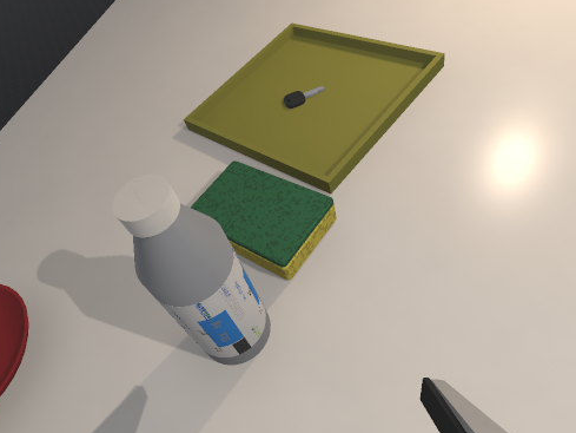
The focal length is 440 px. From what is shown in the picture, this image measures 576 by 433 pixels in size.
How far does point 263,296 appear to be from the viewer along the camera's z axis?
1.118 feet

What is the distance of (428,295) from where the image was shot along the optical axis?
315 mm

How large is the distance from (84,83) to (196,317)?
0.500 meters

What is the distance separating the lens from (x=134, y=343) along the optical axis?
0.337 metres

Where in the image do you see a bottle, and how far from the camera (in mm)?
(192,270), 225 mm

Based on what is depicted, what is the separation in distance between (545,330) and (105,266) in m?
0.349

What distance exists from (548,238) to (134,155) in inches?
15.75

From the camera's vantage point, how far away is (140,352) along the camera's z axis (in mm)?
332

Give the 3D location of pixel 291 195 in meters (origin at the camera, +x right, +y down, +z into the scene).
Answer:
(0.002, -0.017, 0.364)

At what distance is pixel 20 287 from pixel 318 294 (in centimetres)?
28.6

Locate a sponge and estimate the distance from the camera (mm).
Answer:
(267,217), 355 mm

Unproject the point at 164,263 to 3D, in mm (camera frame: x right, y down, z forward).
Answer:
(-64, 24, 220)

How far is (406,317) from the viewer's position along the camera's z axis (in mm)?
308

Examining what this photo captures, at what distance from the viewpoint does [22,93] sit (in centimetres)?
204.1

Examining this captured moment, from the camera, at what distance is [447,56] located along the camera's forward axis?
475 millimetres

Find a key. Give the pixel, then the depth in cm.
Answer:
[299,97], 47.6 cm

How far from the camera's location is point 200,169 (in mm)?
449

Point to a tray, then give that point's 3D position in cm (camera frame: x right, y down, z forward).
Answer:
[325,117], at (3.7, -9.9, 45.2)
